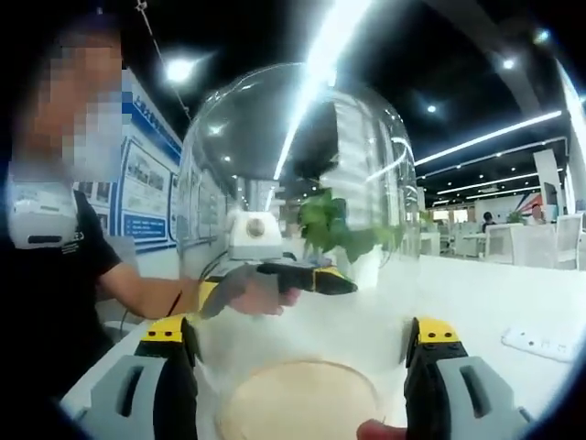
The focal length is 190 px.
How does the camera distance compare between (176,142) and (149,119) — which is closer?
(149,119)

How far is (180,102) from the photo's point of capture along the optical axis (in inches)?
80.23

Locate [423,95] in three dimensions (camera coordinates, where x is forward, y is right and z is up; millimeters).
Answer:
(1906, 1776, 1878)

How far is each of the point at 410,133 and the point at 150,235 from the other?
440.4 cm

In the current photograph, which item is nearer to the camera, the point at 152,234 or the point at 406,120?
the point at 152,234

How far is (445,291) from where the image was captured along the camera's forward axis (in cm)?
39.5

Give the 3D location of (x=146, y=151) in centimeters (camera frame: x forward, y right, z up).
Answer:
(167.9, -187.4, 90.1)

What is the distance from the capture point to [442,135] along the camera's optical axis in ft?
8.560

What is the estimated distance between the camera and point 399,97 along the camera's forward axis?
210.5 cm

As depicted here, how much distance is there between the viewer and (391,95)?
2.112 metres

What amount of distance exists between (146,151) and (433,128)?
441.8 cm

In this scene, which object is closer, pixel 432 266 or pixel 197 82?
pixel 432 266

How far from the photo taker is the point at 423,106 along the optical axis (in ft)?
6.982

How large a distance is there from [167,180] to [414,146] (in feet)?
14.848

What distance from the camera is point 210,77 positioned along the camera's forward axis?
1766mm

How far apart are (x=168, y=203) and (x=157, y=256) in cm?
87.5

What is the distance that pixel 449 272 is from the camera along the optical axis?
56.1 cm
